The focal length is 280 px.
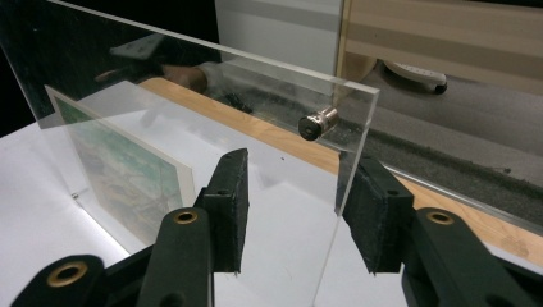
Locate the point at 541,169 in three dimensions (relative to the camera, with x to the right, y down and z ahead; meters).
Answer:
(1.113, 0.068, 1.141)

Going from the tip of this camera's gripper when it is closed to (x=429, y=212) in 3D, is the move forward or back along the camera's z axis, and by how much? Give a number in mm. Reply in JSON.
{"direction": "back", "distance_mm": 43}

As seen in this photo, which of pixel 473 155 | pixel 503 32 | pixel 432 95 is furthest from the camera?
pixel 432 95

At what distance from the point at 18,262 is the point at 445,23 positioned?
52.09 inches

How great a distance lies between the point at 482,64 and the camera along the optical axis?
1.039 m

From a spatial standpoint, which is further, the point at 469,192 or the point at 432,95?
the point at 432,95

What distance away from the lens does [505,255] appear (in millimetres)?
279

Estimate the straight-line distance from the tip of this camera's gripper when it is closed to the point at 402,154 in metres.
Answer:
1.279

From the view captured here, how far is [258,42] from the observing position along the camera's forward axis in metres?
1.542

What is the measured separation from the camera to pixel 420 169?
1.183 metres

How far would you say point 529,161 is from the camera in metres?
1.171

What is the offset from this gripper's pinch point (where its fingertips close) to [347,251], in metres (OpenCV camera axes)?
(0.071, 0.095, 0.176)

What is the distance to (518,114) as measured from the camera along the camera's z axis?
141.3 centimetres

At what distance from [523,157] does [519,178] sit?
14.0cm

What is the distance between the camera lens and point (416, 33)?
111.0 centimetres

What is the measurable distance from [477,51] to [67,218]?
4.282 ft

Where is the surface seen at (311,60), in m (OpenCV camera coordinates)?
(0.209, -0.474, 1.425)

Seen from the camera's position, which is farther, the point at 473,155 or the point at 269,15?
the point at 269,15

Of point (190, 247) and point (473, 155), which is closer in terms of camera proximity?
point (190, 247)

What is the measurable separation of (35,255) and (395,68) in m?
1.781

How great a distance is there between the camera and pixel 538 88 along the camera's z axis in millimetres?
981

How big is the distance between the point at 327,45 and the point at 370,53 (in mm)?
206

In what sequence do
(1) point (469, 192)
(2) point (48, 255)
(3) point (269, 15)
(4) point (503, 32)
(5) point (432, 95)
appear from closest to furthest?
(2) point (48, 255) < (4) point (503, 32) < (1) point (469, 192) < (3) point (269, 15) < (5) point (432, 95)

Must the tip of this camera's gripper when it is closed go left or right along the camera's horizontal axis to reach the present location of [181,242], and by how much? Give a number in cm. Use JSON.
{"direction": "left", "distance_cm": 2.8}

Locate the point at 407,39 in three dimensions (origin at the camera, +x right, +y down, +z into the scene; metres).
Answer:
(0.564, -0.471, 1.140)

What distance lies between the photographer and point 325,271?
0.898ft

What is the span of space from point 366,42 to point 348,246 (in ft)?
3.880
